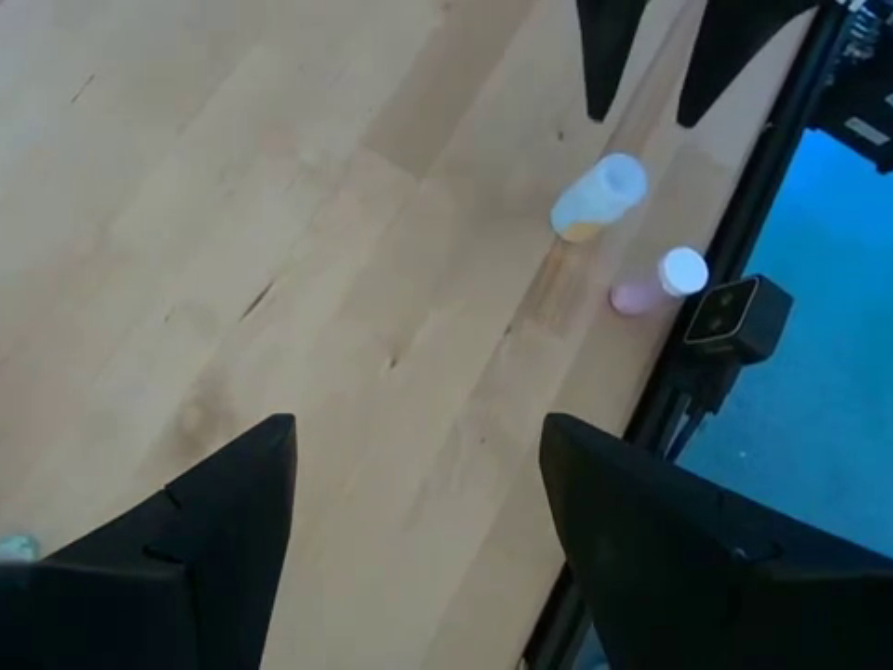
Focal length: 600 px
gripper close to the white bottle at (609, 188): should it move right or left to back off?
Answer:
left
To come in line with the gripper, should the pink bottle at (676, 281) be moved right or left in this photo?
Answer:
left
